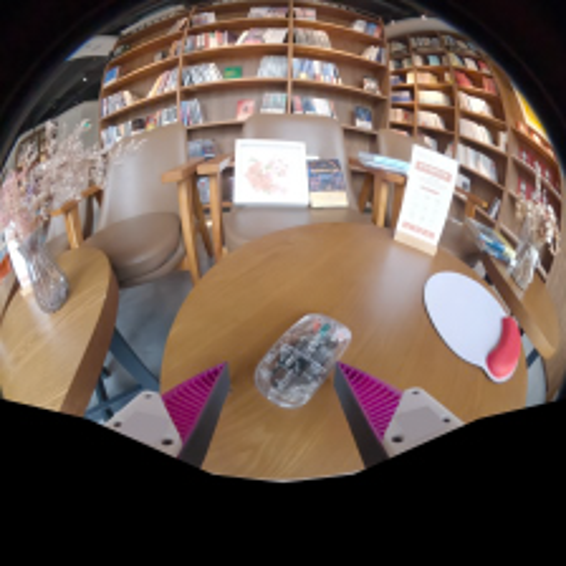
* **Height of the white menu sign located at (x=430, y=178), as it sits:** 20.5 centimetres
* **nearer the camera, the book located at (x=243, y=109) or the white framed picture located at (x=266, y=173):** the white framed picture
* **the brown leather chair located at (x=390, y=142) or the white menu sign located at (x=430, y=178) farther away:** the brown leather chair
